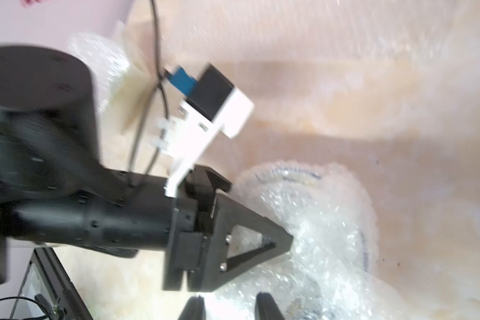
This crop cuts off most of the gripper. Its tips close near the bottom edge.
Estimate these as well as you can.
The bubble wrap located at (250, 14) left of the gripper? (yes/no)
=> No
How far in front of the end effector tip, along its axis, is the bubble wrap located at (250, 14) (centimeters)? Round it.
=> 34 cm
